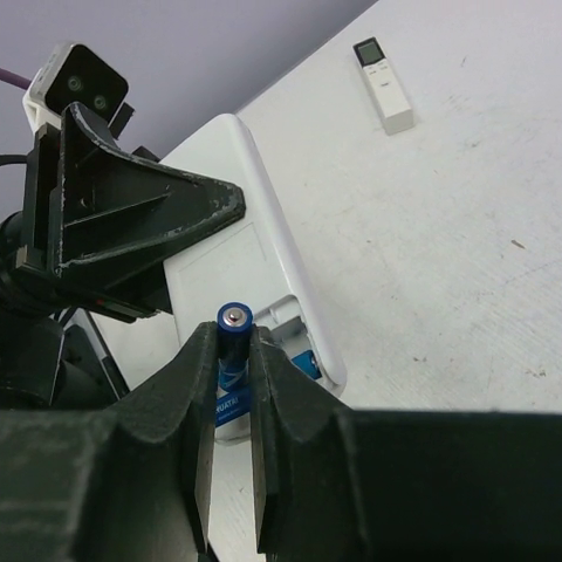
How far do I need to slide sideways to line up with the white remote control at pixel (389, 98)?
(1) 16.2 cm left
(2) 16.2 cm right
(2)
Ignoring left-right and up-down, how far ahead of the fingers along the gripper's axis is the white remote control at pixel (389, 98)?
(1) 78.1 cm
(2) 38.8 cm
(2)
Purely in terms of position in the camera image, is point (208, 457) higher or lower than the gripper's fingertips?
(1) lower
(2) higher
(1)
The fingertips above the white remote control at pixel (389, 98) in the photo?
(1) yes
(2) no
(2)
